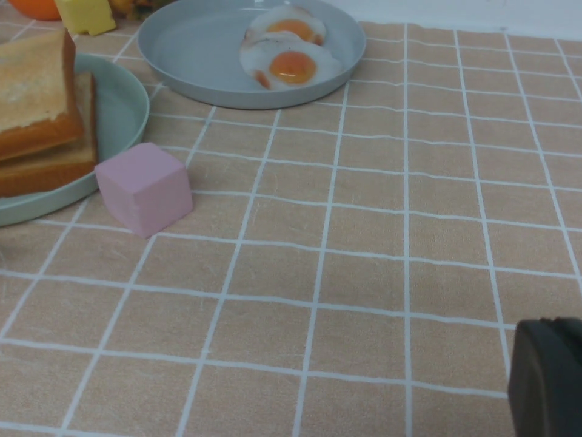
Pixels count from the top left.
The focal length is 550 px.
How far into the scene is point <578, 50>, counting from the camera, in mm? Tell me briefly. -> The distance between the lens and point <578, 50> is 502 millimeters.
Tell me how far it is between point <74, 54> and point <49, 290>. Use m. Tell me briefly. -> The segment joining point <74, 54> and point <49, 290> has a length of 0.181 meters.
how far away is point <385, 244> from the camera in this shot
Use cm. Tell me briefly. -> The camera sees point <385, 244> at a depth of 31.7 centimeters.
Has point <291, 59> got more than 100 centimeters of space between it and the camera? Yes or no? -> No
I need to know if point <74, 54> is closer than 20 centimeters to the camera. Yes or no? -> No
